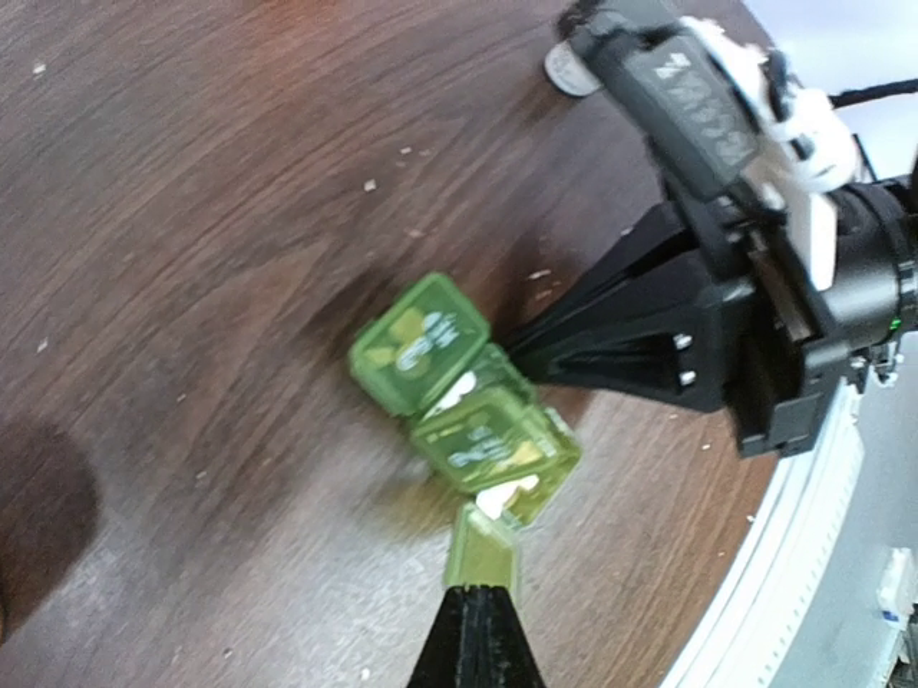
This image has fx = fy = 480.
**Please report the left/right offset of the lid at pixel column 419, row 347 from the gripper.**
Best guess: 1.7 centimeters left.

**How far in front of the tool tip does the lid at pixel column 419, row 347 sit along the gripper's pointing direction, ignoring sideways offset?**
6.9 centimeters in the pointing direction.

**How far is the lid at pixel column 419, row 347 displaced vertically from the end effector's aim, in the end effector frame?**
It's 3.0 centimeters up.

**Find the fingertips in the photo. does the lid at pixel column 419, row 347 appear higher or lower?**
In the photo, the lid at pixel column 419, row 347 appears higher than the fingertips.

